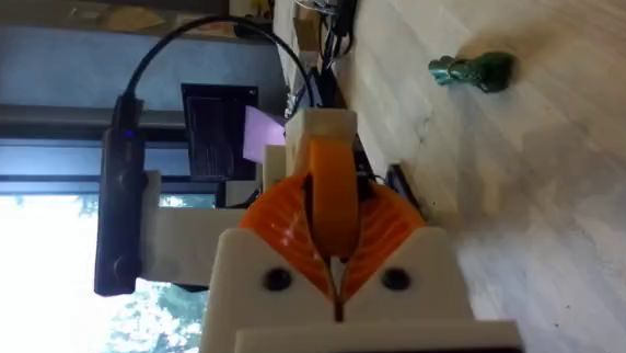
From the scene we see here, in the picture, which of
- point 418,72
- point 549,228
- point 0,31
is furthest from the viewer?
point 0,31

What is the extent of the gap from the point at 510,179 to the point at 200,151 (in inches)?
70.24

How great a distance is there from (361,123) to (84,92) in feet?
7.116

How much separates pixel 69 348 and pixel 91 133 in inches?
50.63

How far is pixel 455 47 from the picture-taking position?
1.338 ft

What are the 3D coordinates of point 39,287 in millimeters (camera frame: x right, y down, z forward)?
(-1620, 662, 2445)

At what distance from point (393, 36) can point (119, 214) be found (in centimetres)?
44.3

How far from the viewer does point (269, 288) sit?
5.49 inches

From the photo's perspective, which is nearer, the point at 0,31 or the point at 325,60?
the point at 325,60

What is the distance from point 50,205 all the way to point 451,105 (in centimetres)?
273.3

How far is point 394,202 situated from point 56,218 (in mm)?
2838

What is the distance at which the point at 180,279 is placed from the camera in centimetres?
29.7

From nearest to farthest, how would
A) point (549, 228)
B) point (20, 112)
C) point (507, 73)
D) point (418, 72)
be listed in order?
1. point (549, 228)
2. point (507, 73)
3. point (418, 72)
4. point (20, 112)

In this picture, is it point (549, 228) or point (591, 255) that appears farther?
point (549, 228)

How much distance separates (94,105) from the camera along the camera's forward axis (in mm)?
2374

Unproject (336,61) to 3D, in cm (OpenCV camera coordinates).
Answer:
(5.3, -25.4, 88.6)

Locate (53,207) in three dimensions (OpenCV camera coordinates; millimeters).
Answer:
(-1584, 191, 2505)

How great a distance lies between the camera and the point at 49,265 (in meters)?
2.473

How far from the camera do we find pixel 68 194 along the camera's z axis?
2.453 m

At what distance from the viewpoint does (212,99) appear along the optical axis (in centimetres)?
182.9

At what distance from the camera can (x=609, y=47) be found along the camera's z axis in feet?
0.787

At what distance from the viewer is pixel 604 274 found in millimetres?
237

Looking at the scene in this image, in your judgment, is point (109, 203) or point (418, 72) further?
point (418, 72)
